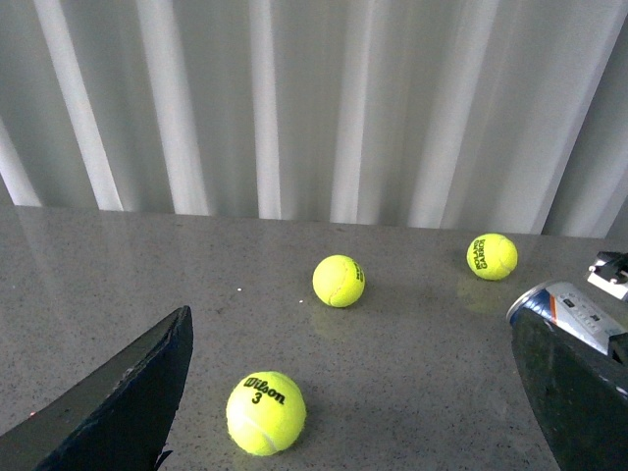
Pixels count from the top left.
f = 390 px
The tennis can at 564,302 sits 37.5 centimetres from the gripper's fingertips.
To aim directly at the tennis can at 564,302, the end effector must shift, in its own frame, down.
